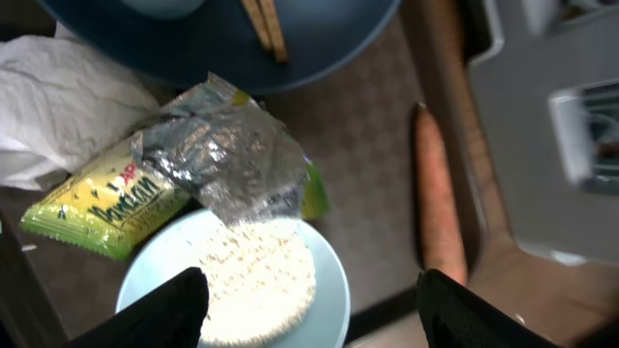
> When you look at this photo, can you tell me which of the two, the green-yellow wrapper at pixel column 106, row 202 or the white-blue bowl at pixel column 333, row 280, is positioned farther away from the camera that took it?
white-blue bowl
> Relative to the spot at column 78, row 91, how far back does the spot at column 483, row 138 sit in inches? Just the number.
3.7
> How far apart are the crumpled tissue at pixel column 58, row 106 and the white-blue bowl at pixel column 333, row 280 in real space, point to point in inches? Just the number.
6.8
> Camera distance of the spot at column 14, row 172 in inches? Just the number.
6.0
